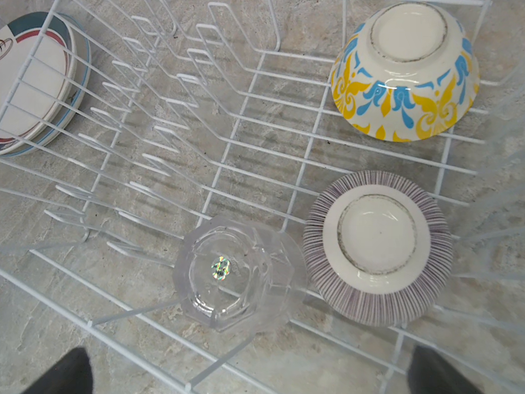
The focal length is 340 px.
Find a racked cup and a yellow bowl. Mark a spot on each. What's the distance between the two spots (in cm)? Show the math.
Racked cup: pixel (235, 277), depth ≈ 21.2 cm
Yellow bowl: pixel (405, 74), depth ≈ 25.3 cm
Offset across the image ≈ 18.1 cm
Depth offset = 25.3 − 21.2 = 4.1 cm
Distance = √(offset across the image² + depth offset²) = √(18.1² + 4.1²) = 18.6 cm
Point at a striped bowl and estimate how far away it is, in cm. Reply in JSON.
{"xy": [376, 248], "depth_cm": 21.7}
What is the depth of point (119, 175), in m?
0.41
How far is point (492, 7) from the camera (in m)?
0.32
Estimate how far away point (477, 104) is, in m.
0.30
